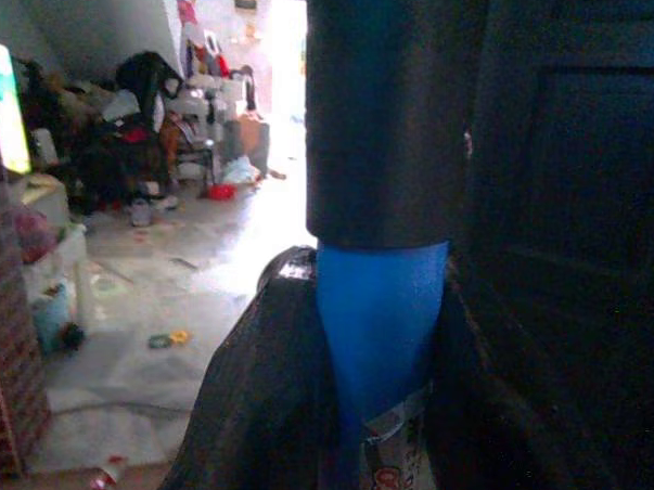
Query: Taking the spot at x=423, y=171 as the closer one, how much farther is the spot at x=116, y=481?
1: 786.5 cm
2: 389.7 cm
3: 193.1 cm
4: 95.7 cm
Result: 4: 95.7 cm
Query: which one closer to camera, the blue handle near x=376, y=319 or the spot at x=1, y=304?
1: the spot at x=1, y=304
2: the blue handle near x=376, y=319
Result: 2: the blue handle near x=376, y=319
Query: If you measured straight from the spot at x=116, y=481 to the blue handle near x=376, y=319 with a ruler, what would you get?
1: 119.6 cm
2: 26.8 cm
3: 56.6 cm
4: 252.5 cm
Result: 1: 119.6 cm
Query: distance from camera to the spot at x=432, y=455?
1: 7.4 cm
2: 3.3 cm
3: 4.9 cm
4: 11.0 cm
Result: 1: 7.4 cm
Query: Estimate the camera's range to the spot at x=422, y=268.
1: 6.6 cm
2: 10.3 cm
Result: 1: 6.6 cm
Query: What is the direct line distance between the spot at x=432, y=455 and the spot at x=1, y=304?
1: 114.9 cm
2: 54.0 cm
3: 25.3 cm
4: 11.9 cm
Result: 1: 114.9 cm
